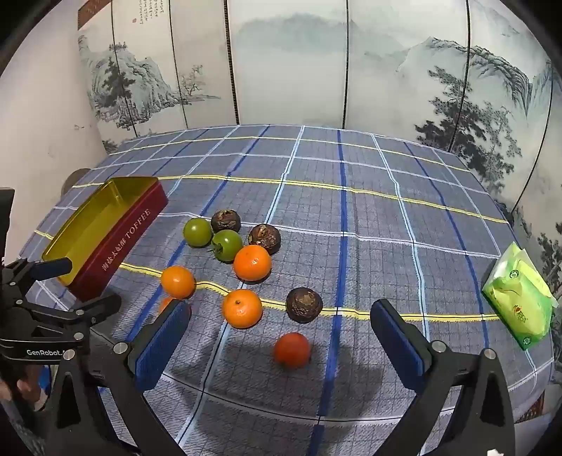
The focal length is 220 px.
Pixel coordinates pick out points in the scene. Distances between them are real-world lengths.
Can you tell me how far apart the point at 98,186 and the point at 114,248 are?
0.383 metres

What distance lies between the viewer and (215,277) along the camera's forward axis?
234 mm

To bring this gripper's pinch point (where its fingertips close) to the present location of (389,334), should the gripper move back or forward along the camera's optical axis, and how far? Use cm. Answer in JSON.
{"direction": "back", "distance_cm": 4.9}

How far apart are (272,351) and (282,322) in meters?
0.031

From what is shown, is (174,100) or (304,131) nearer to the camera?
(304,131)

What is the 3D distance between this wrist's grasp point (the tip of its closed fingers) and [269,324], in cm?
8.5

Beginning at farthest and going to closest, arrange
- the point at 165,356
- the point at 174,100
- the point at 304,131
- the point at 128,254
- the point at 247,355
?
1. the point at 174,100
2. the point at 304,131
3. the point at 128,254
4. the point at 247,355
5. the point at 165,356

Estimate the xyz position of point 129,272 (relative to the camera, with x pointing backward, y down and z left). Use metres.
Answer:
(-0.244, 0.047, 0.209)

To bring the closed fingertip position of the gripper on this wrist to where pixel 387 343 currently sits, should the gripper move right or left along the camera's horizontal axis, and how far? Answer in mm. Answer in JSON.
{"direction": "right", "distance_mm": 48}

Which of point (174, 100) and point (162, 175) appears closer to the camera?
point (162, 175)

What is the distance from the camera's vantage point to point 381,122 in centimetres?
75.1

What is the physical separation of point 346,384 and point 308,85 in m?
0.972

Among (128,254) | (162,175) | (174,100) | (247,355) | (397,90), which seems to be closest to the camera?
(247,355)

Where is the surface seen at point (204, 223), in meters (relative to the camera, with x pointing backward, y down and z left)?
(-0.260, -0.018, 0.094)

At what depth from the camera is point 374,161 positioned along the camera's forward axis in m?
0.426

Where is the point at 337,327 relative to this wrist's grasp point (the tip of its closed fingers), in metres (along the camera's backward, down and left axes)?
(-0.061, 0.049, -0.054)

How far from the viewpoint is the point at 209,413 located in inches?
5.30

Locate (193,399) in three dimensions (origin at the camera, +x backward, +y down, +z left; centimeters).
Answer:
(-14.2, 14.6, 7.8)

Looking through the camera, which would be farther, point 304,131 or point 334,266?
point 304,131

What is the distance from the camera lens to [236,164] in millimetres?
423

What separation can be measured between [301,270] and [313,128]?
49.5cm

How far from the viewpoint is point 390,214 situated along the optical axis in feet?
0.989

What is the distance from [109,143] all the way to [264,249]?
78.70 inches

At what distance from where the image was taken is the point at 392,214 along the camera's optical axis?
30.1cm

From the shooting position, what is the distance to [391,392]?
5.44 inches

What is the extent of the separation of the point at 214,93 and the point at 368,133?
0.792m

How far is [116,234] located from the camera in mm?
240
